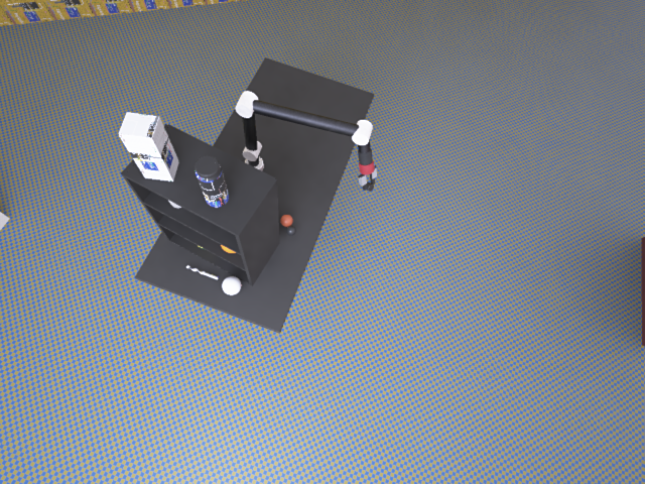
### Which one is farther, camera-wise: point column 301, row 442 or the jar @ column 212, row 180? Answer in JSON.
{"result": "point column 301, row 442"}

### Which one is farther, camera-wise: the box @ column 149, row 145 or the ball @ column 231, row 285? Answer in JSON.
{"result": "ball"}

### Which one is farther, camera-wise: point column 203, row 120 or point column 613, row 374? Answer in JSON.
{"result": "point column 203, row 120"}

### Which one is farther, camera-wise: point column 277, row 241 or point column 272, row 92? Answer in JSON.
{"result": "point column 272, row 92"}

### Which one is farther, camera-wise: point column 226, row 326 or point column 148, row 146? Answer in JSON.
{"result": "point column 226, row 326"}

